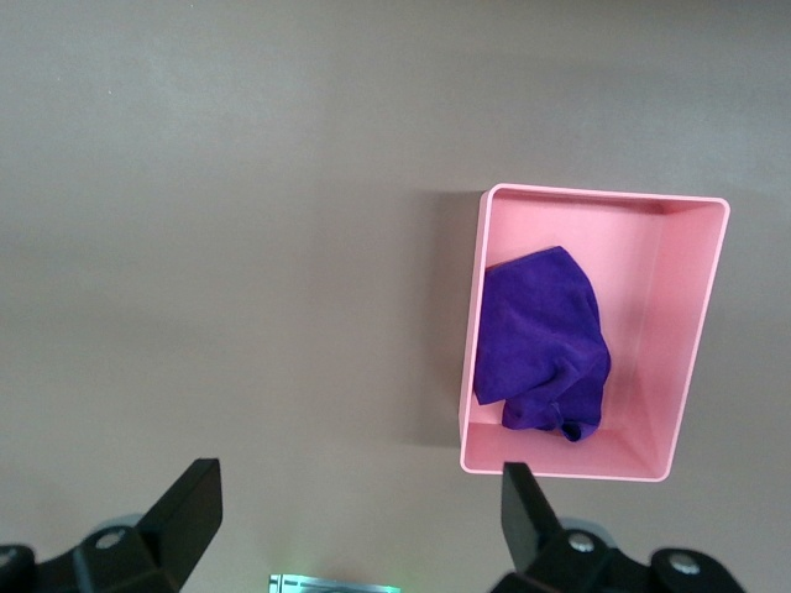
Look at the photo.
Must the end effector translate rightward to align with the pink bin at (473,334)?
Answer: yes
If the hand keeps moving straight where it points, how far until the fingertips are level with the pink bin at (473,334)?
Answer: 13.9 inches
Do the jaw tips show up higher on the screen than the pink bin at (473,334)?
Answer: no
